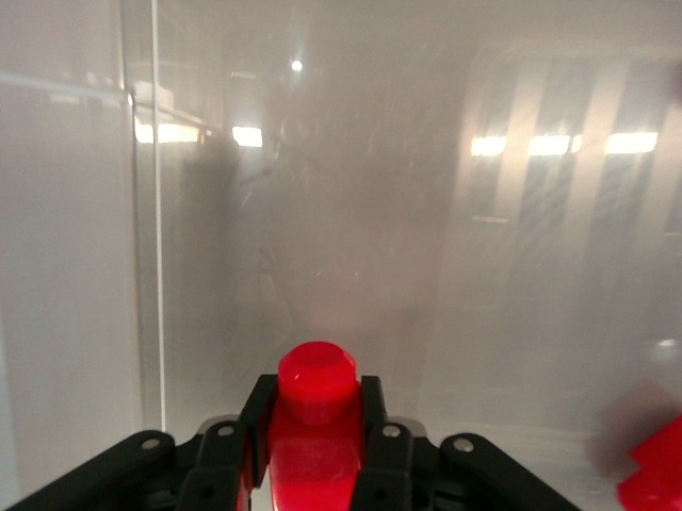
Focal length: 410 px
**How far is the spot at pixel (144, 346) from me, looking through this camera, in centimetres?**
Roughly 21.1 cm.

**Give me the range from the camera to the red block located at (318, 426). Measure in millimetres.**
Roughly 133 mm.

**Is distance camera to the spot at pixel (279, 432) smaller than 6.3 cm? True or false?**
False.

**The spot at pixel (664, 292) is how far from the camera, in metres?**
Roughly 0.187 m.

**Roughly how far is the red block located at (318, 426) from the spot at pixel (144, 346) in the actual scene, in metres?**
Roughly 0.123 m.

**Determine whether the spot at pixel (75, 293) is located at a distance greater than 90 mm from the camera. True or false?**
True.

